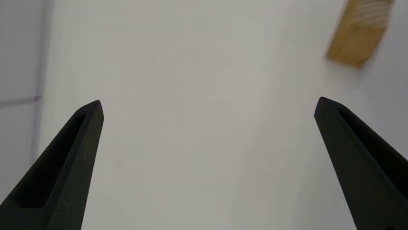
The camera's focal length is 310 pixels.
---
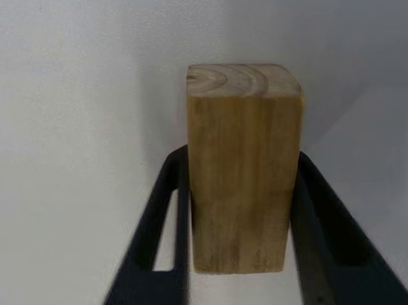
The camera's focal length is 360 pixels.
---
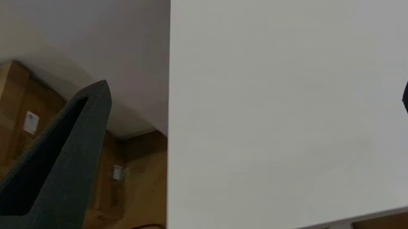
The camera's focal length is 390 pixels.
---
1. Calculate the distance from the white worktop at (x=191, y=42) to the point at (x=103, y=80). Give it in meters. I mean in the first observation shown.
It comes to 0.139 m.
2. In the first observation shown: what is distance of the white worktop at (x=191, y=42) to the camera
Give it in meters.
Around 0.368 m.
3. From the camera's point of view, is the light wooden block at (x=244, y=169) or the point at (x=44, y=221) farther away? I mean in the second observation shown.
Probably the point at (x=44, y=221).
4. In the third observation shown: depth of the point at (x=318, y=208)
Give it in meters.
I'd estimate 0.411 m.
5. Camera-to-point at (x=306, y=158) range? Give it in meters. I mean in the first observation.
Depth: 0.341 m.
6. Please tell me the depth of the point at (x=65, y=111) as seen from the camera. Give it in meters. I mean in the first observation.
Roughly 0.454 m.
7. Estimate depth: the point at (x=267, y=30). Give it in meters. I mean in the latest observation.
0.572 m.
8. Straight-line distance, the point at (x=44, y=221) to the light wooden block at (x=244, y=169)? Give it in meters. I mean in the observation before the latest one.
Close to 0.103 m.
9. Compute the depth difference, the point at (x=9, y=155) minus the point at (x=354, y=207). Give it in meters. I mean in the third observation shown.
It's 0.665 m farther away.
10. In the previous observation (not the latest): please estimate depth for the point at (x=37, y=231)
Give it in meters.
Roughly 0.157 m from the viewpoint.
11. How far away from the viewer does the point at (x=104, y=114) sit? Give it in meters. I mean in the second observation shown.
The camera is 0.126 m from the point at (x=104, y=114).
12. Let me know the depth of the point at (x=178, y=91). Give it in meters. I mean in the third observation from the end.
Approximately 0.384 m.
